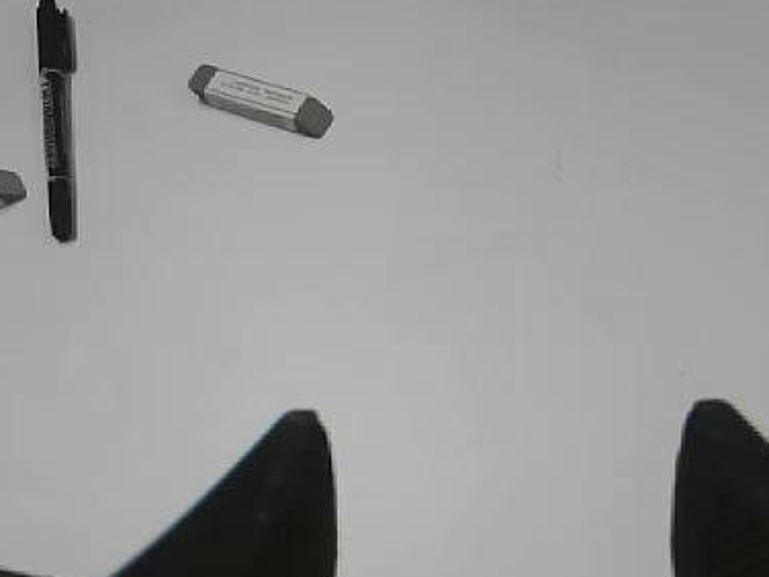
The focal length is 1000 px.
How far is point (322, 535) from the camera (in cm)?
11.1
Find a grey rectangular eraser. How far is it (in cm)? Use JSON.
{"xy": [266, 103], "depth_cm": 44.8}
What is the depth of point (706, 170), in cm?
43.7
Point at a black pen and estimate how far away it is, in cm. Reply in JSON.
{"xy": [54, 21], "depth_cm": 47.4}
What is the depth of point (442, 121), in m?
0.45
